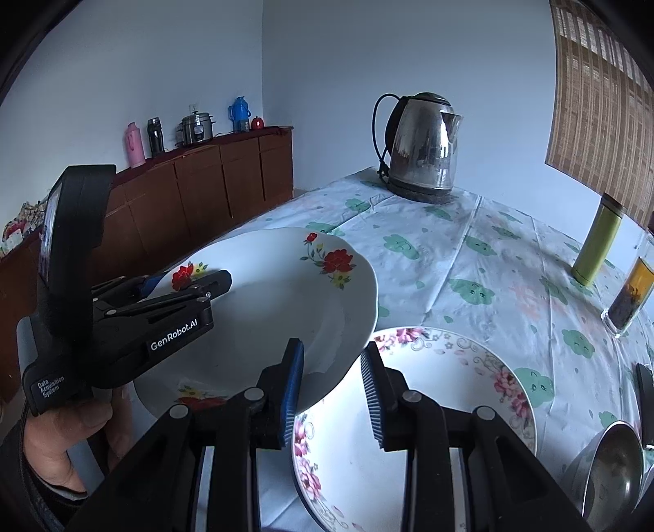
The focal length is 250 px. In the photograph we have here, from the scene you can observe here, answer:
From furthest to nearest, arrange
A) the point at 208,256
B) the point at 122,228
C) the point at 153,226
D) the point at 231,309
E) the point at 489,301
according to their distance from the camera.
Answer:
the point at 153,226
the point at 122,228
the point at 489,301
the point at 208,256
the point at 231,309

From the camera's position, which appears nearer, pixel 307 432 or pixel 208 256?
pixel 307 432

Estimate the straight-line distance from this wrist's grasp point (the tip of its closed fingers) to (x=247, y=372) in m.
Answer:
0.054

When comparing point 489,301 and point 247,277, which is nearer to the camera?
point 247,277

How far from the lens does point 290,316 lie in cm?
16.6

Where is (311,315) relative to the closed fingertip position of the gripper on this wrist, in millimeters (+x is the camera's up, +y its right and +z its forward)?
(15, -12, 31)

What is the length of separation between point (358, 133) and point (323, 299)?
1.994 m

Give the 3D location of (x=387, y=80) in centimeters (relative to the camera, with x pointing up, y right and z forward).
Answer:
(144.9, 41.7, 134.9)

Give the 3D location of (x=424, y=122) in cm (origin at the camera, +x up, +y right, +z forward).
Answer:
(33.3, 19.8, 42.2)

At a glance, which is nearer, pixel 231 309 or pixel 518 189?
pixel 231 309

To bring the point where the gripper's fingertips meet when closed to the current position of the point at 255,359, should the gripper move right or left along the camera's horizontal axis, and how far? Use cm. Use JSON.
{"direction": "left", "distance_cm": 4.7}

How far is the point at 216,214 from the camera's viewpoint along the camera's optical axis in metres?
1.840

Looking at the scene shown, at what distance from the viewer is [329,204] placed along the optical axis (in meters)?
0.464

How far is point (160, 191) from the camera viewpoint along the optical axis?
136.0 centimetres

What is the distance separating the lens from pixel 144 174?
1.205 meters

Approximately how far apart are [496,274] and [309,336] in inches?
11.97

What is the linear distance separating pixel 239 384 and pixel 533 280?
1.362ft

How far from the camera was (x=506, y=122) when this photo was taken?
3.446 ft

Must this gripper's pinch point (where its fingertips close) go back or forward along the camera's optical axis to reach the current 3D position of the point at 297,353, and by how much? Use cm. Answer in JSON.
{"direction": "back", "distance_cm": 2.4}

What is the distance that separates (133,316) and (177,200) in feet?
5.975

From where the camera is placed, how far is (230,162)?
5.677 ft

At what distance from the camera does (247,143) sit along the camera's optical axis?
1.769m

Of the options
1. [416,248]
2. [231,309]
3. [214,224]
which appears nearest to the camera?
[231,309]

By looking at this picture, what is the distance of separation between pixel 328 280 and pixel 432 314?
0.462ft

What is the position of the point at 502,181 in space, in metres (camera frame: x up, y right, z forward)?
(0.672, 1.157, 1.288)

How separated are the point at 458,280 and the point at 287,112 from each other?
94.89 inches

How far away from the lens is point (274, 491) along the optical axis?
121mm
